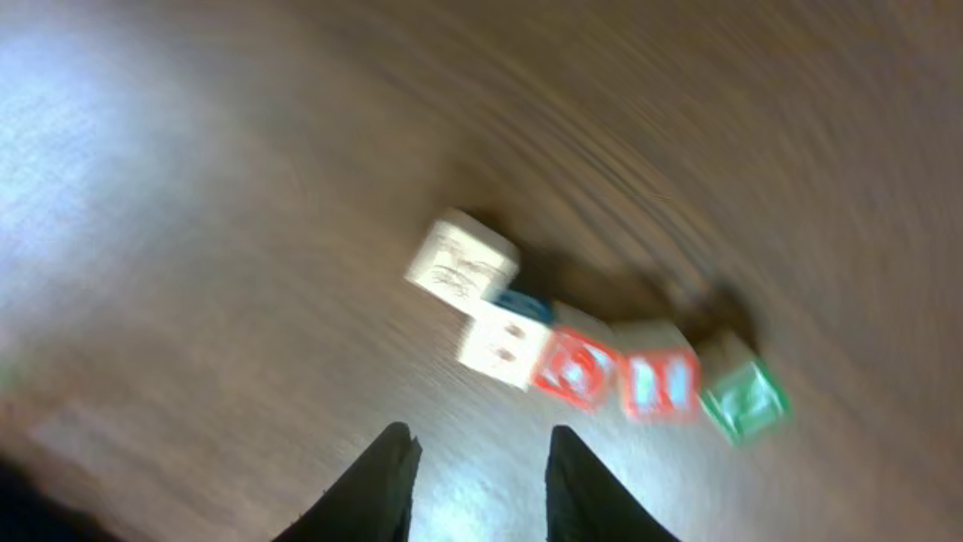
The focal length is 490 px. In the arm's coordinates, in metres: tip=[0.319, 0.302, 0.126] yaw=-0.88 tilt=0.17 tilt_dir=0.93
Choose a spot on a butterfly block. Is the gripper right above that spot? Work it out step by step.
Butterfly block: at (462, 268)
Where the gripper would land: (488, 287)
Error right in the picture: about -0.010 m
Error up in the picture: about 0.008 m
Picture right, in the arm's axes = (cos(yaw), sin(yaw)) = (cos(-0.88), sin(-0.88)) = (0.637, -0.771)
Picture up, in the arm's axes = (-sin(yaw), cos(yaw)) = (0.771, 0.637)
Move = error right * picture right + error up * picture up = -0.010 * (0.637, -0.771) + 0.008 * (0.771, 0.637) = (0.000, 0.013) m
New position = tip + move = (0.319, 0.302) + (0.000, 0.013) = (0.319, 0.315) m
Distance to move = sqrt(0.000^2 + 0.013^2) = 0.013 m
Lined up (within 0.02 m)? 0.013 < 0.02, so yes
